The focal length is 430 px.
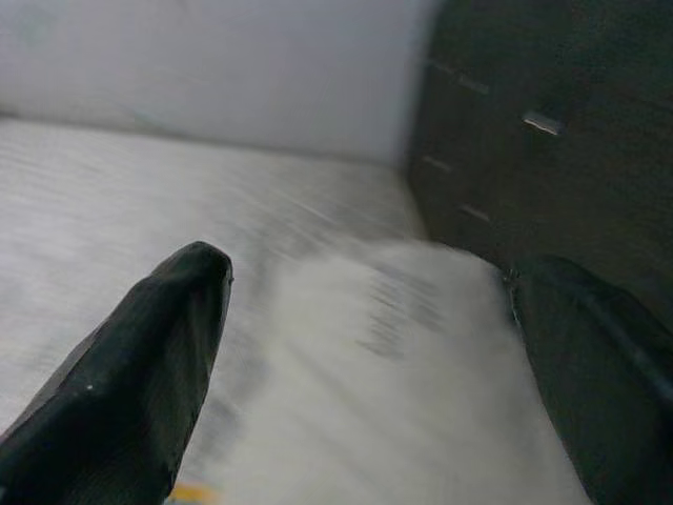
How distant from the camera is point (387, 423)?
0.346 meters

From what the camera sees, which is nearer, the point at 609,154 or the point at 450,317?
the point at 609,154

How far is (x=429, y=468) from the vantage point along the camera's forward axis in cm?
31.3

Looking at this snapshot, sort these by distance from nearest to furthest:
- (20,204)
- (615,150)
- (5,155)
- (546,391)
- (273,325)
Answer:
(546,391) → (615,150) → (273,325) → (20,204) → (5,155)

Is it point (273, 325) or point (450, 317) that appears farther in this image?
point (273, 325)

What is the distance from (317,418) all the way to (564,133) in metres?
0.392

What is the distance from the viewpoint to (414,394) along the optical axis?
366mm

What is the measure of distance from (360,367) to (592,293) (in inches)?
13.36

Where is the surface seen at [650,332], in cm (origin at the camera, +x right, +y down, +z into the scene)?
(5.0, 1.3, 6.7)

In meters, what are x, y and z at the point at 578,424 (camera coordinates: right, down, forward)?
(0.044, 0.032, 0.077)

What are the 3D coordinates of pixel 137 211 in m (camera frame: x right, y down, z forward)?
(-0.427, -0.080, 0.901)

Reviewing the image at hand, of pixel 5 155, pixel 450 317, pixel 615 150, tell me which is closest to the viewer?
pixel 615 150

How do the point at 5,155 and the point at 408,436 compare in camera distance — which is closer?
the point at 408,436

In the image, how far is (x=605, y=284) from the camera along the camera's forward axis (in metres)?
0.079

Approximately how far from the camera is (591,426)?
73 mm

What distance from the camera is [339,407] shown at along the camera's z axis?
36.8 cm

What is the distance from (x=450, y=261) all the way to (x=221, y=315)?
1.595 feet

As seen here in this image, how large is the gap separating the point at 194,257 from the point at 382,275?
1.429 ft

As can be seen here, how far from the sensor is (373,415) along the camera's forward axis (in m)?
0.355

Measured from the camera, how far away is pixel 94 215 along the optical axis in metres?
0.872

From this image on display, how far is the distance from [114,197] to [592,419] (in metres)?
1.031

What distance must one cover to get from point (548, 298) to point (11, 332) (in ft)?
2.354

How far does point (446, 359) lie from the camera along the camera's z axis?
0.398 metres
